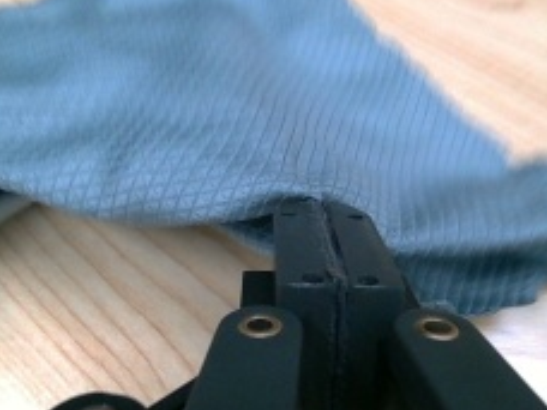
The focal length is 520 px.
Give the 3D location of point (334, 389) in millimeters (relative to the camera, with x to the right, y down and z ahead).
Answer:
(9, 28, 79)

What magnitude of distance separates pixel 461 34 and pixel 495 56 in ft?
0.04

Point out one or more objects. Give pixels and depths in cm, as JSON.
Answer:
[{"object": "cloth", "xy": [188, 97], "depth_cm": 13.1}]

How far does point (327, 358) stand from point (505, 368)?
2.6 centimetres

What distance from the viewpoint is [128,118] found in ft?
0.41

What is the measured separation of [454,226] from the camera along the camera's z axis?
0.375 feet

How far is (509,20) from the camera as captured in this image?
0.583ft

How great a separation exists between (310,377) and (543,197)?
0.07 metres

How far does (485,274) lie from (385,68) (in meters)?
0.07

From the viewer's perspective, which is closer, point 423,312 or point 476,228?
point 423,312

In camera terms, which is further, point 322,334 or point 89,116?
point 89,116

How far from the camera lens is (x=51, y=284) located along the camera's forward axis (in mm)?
133

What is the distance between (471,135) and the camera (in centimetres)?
14.0

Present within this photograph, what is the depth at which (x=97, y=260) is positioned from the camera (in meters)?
0.14

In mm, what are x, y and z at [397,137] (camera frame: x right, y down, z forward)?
(32, -17, 135)

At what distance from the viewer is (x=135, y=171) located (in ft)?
0.37

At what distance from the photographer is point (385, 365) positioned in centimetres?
7.5

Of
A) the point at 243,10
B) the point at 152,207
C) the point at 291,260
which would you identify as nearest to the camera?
the point at 291,260
